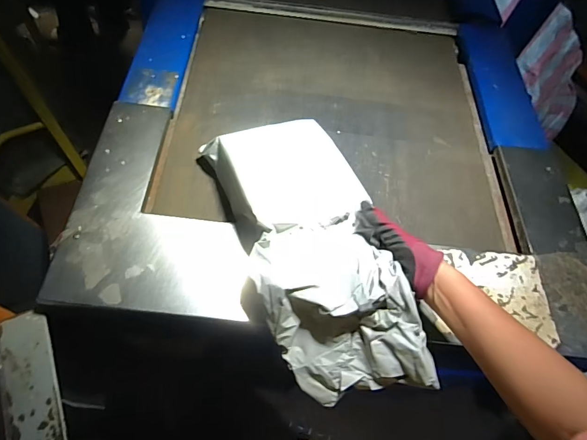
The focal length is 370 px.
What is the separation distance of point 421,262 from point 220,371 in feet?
3.239

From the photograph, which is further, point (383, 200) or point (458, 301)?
point (383, 200)

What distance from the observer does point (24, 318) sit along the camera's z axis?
1.656 ft

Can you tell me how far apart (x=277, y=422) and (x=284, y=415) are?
33 millimetres

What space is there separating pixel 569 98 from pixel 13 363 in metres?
2.037

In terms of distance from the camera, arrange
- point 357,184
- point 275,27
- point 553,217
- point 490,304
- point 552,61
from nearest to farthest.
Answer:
point 490,304 → point 357,184 → point 553,217 → point 275,27 → point 552,61

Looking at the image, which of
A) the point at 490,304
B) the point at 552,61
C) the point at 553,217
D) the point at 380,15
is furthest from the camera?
the point at 552,61

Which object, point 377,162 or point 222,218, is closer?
point 222,218

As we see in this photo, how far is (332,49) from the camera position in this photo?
880mm

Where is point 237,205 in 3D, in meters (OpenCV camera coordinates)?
(-0.088, -0.022, 0.575)

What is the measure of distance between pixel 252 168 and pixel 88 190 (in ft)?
0.881

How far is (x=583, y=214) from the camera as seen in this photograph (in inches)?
28.90

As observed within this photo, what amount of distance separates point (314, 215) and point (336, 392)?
235 mm

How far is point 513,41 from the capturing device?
95.9 cm

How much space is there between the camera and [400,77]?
0.877m

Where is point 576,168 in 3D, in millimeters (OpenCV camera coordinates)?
(1273, -233, 1807)

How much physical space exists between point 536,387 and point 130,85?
2.520 feet

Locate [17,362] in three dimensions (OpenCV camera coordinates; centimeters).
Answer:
(-37.6, 19.5, 48.1)

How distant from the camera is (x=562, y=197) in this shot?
0.710m

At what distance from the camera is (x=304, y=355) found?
0.503 m

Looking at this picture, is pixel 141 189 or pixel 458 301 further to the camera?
pixel 141 189

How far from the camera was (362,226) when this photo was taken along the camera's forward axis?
0.544m

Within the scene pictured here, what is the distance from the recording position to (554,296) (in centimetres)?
59.8
